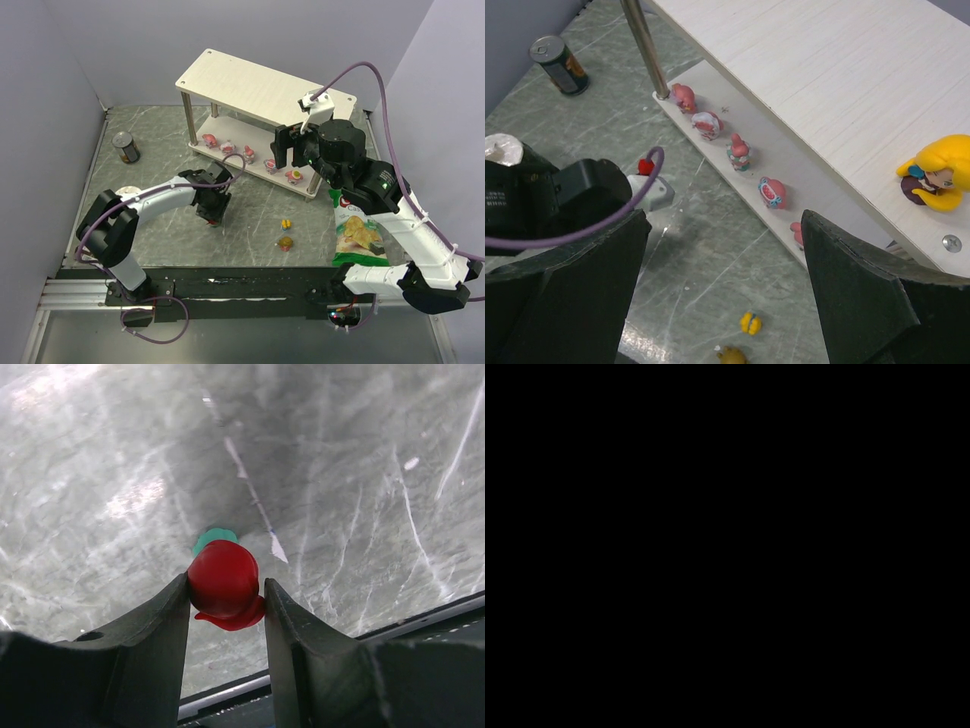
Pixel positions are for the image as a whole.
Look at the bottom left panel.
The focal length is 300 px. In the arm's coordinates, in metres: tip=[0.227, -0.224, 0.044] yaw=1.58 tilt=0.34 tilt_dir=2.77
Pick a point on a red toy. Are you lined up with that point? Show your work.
Red toy: at (224, 584)
Going straight down, the gripper lands at: (229, 583)
Error right in the picture ≈ -0.004 m
Error up in the picture ≈ 0.011 m
Picture right, in the arm's axes = (cos(yaw), sin(yaw)) = (cos(1.58), sin(1.58)) = (-0.009, 1.000)
Picture up, in the arm's axes = (-sin(yaw), cos(yaw)) = (-1.000, -0.009)
Move = error right × picture right + error up × picture up = -0.004 × (-0.009, 1.000) + 0.011 × (-1.000, -0.009) = (-0.011, -0.004) m
Target = tip + move = (0.227, -0.224) + (-0.011, -0.004) = (0.216, -0.228) m
Length of the move = √((-0.011)² + (-0.004)²) = 0.012 m
Lined up (within 0.02 m)? 0.012 < 0.02, so yes
